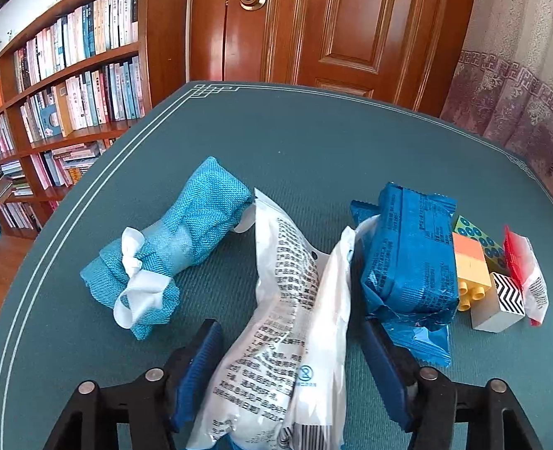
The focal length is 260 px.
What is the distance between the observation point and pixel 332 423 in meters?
0.062

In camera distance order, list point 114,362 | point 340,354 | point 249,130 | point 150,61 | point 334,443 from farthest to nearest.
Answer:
point 150,61
point 249,130
point 114,362
point 340,354
point 334,443

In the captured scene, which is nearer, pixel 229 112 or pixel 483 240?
pixel 483 240

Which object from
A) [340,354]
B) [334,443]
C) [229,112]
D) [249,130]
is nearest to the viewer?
[334,443]

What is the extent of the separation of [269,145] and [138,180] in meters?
0.131

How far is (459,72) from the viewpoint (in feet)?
1.716

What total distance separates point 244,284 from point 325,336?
70 millimetres

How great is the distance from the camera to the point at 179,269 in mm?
131

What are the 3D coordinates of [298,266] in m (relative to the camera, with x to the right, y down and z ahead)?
(0.009, 0.017, 0.103)

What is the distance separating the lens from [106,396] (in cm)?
5.6

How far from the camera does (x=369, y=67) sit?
65.4 centimetres

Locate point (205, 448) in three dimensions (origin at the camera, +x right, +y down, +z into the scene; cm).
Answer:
(-2.5, 7.1, 5.7)

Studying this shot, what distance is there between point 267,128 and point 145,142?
14.1 cm

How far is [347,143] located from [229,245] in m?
0.185

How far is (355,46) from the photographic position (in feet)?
2.016

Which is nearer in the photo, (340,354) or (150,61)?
(340,354)

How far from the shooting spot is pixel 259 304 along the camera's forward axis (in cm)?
10.3

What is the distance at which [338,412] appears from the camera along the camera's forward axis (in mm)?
67

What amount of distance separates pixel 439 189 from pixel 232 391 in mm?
264

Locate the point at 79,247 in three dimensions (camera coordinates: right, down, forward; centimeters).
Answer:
(-15.1, 1.2, 15.2)

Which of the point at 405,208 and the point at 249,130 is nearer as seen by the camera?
the point at 405,208

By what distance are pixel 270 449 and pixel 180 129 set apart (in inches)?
12.01

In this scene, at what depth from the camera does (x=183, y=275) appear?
0.473 ft
